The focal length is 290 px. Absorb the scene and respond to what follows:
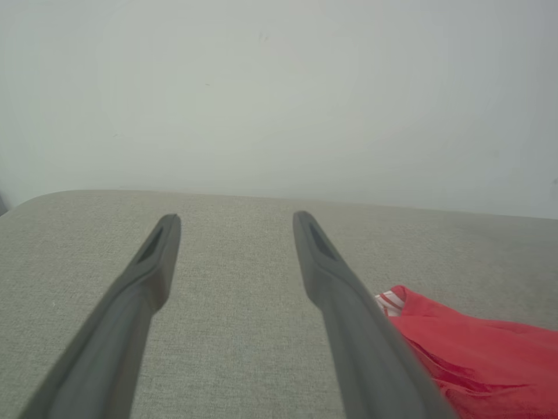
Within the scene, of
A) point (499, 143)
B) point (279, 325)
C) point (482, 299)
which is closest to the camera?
point (279, 325)

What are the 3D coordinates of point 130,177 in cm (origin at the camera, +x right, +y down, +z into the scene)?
(-36.2, -7.9, 65.6)

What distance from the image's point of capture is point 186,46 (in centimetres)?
52.4

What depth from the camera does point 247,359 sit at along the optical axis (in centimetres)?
23.9

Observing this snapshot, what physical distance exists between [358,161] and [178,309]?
1.741ft

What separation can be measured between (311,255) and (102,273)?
301mm

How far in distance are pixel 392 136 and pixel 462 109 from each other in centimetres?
15.3

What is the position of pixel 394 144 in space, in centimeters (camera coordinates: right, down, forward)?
(25.6, -14.6, 65.7)

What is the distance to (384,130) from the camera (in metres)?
0.639

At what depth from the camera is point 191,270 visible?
1.032 ft

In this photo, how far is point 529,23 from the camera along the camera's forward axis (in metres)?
0.555

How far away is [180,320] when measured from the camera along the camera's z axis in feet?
0.853

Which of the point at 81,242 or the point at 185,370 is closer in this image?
the point at 185,370

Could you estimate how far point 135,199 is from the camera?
45.7 centimetres

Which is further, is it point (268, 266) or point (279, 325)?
point (268, 266)

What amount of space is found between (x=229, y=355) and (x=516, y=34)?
75.9 cm

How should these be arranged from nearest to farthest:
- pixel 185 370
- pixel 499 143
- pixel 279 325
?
pixel 185 370 → pixel 279 325 → pixel 499 143

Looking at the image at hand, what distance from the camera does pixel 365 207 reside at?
511 millimetres

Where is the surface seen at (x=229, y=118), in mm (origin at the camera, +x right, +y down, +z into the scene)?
(-108, -197, 599)

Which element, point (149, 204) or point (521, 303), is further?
point (149, 204)

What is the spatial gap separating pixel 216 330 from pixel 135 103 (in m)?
0.523

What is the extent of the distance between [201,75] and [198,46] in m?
0.053

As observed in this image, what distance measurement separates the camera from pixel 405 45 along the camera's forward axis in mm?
556
